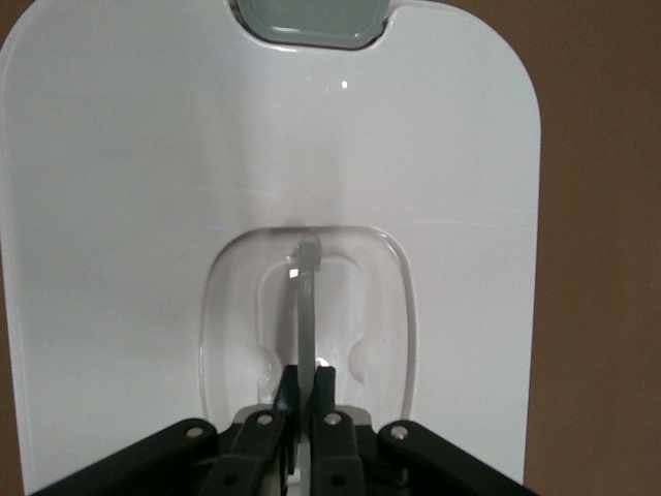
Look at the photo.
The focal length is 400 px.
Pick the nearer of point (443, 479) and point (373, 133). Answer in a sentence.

That would be point (443, 479).

